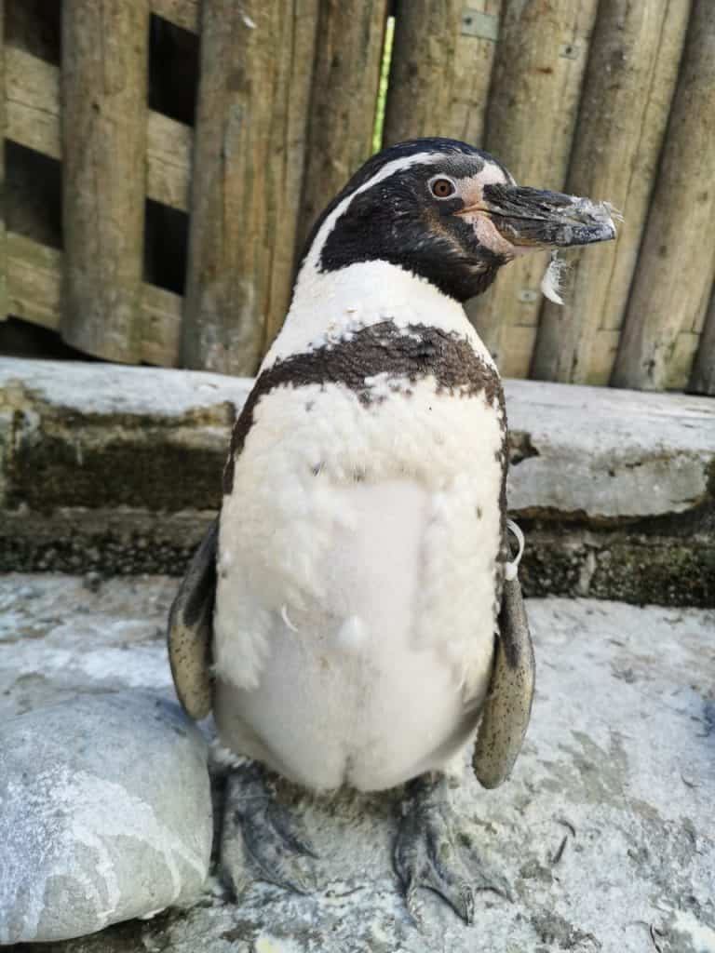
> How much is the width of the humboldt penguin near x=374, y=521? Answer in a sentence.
I'd estimate 18.7 cm.
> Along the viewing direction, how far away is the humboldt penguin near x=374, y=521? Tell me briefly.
68.5 cm or so.
